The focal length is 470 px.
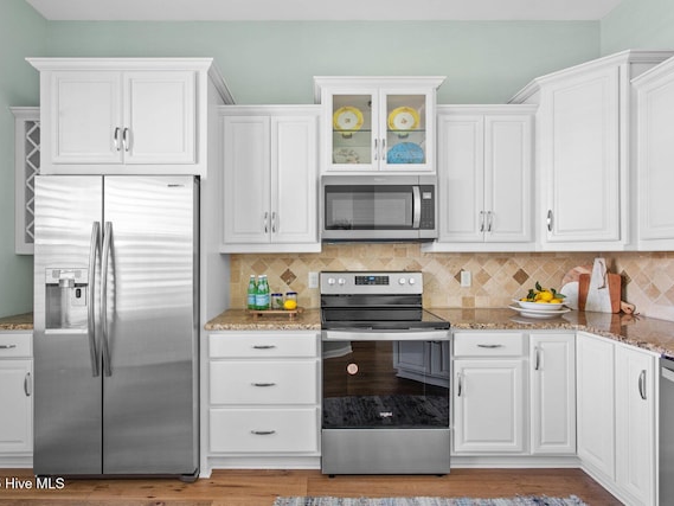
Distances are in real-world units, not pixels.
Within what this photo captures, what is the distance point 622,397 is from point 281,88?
112 inches

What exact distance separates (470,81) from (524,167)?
83 cm

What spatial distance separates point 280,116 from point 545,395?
234 centimetres

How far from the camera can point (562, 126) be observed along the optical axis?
2865 mm

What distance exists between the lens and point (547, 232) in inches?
117

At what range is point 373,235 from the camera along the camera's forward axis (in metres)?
2.98

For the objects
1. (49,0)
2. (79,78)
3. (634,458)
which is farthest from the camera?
(49,0)

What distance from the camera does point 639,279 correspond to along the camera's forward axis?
2.96 m

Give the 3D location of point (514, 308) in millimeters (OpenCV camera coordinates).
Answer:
(1129, 354, 2984)

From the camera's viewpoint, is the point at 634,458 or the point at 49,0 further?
the point at 49,0

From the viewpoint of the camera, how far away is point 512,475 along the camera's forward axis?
2.71m

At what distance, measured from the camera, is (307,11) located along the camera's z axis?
329 centimetres

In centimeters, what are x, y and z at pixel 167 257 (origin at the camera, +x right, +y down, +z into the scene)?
(-92, 3, 255)

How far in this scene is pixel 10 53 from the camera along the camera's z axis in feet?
9.83

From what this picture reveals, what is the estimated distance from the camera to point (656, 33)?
2830 millimetres

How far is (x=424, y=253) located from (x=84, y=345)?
2.23 m

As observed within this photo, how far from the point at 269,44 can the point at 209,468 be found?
2864 mm

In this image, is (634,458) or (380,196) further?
(380,196)

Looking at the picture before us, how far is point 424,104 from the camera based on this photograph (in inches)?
116

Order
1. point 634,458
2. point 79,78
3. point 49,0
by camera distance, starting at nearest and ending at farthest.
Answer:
point 634,458, point 79,78, point 49,0

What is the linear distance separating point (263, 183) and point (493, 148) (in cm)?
152

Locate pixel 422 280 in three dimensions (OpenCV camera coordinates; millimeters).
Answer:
(598, 191, 3290)

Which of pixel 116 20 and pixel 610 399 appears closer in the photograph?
pixel 610 399
